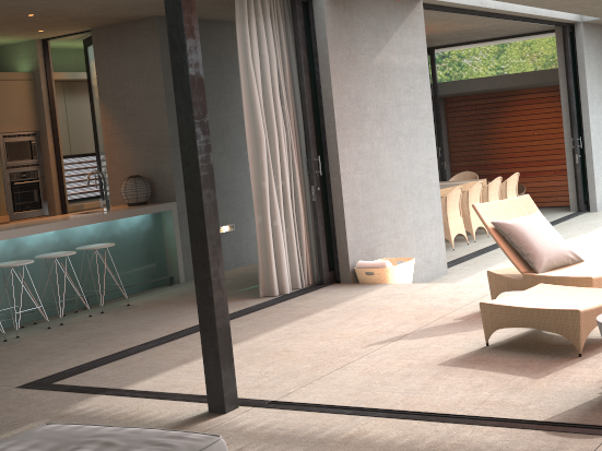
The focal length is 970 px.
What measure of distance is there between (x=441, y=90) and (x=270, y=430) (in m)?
15.0

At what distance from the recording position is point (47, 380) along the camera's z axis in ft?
22.0

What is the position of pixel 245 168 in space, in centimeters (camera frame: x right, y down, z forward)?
(-67, -70, 1179)

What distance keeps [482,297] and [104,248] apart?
406cm

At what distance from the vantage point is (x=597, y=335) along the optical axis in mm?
6352

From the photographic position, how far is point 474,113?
875 inches

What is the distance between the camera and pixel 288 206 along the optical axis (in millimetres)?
9365

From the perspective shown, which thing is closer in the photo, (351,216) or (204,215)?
(204,215)

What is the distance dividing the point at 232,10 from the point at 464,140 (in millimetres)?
12636

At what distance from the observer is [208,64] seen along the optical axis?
11.3m

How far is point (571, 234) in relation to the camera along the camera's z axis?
13866 millimetres

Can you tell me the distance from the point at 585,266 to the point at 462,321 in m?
1.10

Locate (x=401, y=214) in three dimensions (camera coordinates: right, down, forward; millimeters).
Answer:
(1102, -121, 10528)

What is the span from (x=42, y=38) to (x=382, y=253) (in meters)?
4.94

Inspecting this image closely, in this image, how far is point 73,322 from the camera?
8.95m

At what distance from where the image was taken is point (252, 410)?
544cm

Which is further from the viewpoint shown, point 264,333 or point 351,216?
point 351,216

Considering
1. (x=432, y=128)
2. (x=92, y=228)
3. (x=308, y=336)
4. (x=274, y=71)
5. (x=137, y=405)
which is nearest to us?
(x=137, y=405)

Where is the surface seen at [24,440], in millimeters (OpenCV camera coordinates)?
(-1098, 855, 3942)

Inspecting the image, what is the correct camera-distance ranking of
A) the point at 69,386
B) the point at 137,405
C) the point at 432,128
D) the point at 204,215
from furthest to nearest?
1. the point at 432,128
2. the point at 69,386
3. the point at 137,405
4. the point at 204,215

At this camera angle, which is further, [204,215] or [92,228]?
[92,228]

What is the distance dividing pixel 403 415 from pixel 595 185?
1238 cm

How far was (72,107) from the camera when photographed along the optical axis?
1255cm
